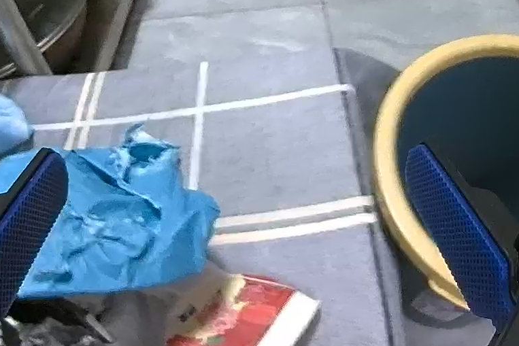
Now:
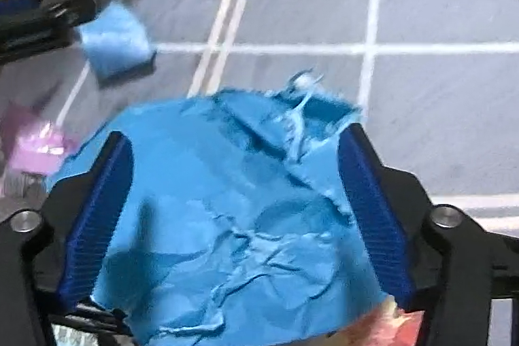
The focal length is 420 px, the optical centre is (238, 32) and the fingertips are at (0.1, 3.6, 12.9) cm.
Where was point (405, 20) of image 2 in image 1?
[230, 82]
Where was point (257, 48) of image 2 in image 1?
[112, 120]
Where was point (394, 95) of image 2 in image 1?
[222, 141]
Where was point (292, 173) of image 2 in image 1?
[120, 186]
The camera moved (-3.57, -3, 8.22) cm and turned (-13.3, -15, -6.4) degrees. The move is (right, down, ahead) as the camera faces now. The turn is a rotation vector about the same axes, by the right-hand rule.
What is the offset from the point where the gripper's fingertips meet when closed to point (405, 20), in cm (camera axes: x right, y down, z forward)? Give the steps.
Match in image 1: (230, 82)
Lens distortion: too large to triangulate
Depth ≈ 31.3 cm
Right of the camera ≈ 13.2 cm
Down from the camera ≈ -1.0 cm
Offset = (right, down, depth) - fingertips = (13.2, -1.0, 31.3) - (0.1, 3.6, 12.9) = (13.1, -4.6, 18.4) cm
Between the fingers? no
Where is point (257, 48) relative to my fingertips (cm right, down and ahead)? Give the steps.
Match in image 1: (112, 120)
Lens distortion: too large to triangulate
Depth ≈ 33.7 cm
Right of the camera = (x - centre x) × depth / focal length = (257 - 238) × 33.7 / 420 = 1.5 cm
Down from the camera = (y - centre y) × depth / focal length = (48 - 32) × 33.7 / 420 = 1.3 cm
Offset = (right, down, depth) - fingertips = (1.5, 1.3, 33.7) - (0.1, 3.6, 12.9) = (1.4, -2.3, 20.8) cm
Between the fingers? no
